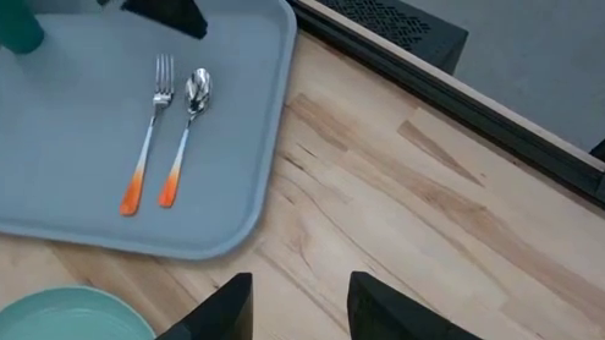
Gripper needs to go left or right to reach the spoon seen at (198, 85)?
Left

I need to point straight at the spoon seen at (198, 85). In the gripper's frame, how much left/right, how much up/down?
Left by 9.2 centimetres / up by 4.3 centimetres

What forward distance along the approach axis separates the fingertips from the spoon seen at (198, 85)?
Approx. 42.4 centimetres

